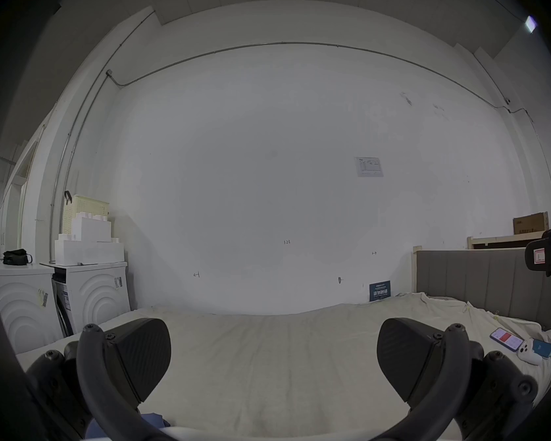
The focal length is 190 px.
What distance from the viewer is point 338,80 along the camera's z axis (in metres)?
1.394

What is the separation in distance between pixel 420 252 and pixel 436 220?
17.04 inches

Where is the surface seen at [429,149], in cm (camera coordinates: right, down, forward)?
(142.9, -67.0, 126.4)

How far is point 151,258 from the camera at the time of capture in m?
1.217

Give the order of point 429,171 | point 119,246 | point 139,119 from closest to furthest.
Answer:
point 119,246 → point 429,171 → point 139,119

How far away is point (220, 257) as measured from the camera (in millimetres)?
1200

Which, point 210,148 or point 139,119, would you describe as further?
point 139,119

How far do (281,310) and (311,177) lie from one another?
92.2cm

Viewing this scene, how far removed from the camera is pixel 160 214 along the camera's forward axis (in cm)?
126.4

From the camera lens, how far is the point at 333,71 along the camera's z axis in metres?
1.417

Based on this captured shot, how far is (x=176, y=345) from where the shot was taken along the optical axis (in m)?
0.610

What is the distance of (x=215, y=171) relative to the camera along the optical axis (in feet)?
4.234

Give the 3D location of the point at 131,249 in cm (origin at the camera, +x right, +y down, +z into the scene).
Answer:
(-119.1, 22.7, 123.4)

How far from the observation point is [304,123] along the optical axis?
1.323 m

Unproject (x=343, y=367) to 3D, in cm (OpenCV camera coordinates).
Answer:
(22.6, 47.9, 45.7)

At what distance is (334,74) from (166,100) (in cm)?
169.4

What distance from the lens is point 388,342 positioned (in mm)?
71

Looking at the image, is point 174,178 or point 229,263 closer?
point 229,263

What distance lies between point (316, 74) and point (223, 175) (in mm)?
1329

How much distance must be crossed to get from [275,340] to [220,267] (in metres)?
0.644

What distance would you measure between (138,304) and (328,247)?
1564 millimetres

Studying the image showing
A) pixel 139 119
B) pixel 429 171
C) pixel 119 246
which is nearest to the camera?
pixel 119 246

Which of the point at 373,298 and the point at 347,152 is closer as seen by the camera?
the point at 373,298
